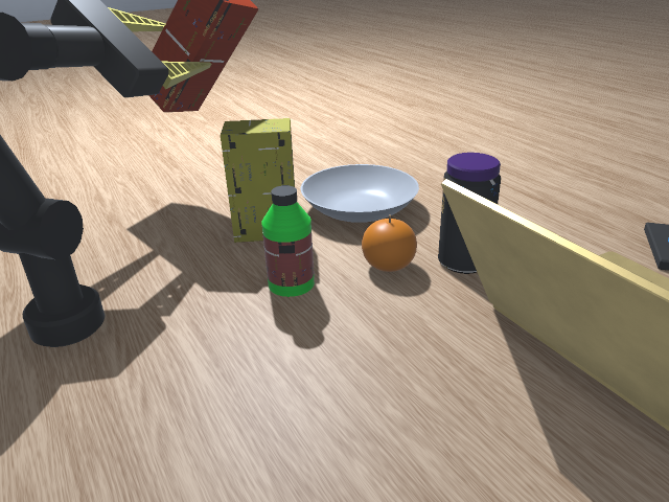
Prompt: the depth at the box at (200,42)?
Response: 31.4 inches.

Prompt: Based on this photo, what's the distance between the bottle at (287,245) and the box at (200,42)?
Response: 13.5 inches.

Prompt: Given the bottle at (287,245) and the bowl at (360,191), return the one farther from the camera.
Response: The bowl.

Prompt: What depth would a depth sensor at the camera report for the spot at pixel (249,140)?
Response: 29.6 inches.

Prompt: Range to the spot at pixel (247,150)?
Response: 29.9 inches.

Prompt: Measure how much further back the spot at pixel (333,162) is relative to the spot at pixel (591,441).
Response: 23.5 inches.

